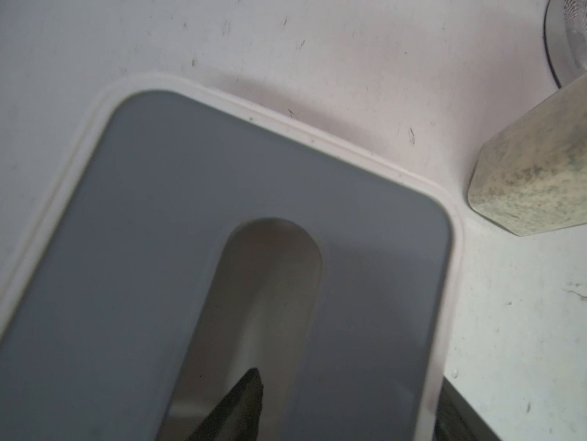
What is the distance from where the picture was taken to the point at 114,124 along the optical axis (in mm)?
94

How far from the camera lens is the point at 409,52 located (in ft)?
0.573

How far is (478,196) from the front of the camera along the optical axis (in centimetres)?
14.3

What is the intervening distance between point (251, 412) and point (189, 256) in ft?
0.167

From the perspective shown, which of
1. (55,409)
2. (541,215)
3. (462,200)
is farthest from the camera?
(462,200)

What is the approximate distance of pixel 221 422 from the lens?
67 mm

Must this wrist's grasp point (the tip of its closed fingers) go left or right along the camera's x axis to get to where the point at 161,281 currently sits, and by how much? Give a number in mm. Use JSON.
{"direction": "left", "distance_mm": 57}

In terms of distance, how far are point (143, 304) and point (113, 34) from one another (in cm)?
16.6

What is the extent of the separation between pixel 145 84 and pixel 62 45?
0.396 feet

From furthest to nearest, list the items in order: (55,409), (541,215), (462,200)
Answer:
(462,200), (541,215), (55,409)

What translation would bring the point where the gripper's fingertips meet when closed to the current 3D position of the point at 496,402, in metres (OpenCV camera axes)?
(0.110, 0.048, 0.037)

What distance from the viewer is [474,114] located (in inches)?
6.58

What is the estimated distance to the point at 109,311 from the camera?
0.086 meters

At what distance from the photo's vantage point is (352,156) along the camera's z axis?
9.5cm

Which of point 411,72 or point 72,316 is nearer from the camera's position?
point 72,316

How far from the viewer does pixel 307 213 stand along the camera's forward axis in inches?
3.43

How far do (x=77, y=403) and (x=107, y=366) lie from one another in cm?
1.1

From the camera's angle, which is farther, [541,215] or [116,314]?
[541,215]

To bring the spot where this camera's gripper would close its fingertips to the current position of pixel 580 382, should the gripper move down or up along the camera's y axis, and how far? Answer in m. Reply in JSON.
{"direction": "down", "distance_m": 0.045}

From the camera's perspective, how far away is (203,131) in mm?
94

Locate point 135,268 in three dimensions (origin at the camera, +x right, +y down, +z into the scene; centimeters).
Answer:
(-5.1, 1.5, 8.8)

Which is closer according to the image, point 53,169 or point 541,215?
point 541,215

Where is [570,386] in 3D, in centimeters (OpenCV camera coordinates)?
(18.1, 10.2, 13.2)

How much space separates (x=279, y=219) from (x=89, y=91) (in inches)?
5.95

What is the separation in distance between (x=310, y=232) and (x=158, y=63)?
15.2 centimetres

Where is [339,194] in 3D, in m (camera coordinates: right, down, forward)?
(0.017, -0.009, 0.088)

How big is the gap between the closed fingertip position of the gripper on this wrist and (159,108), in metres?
0.109
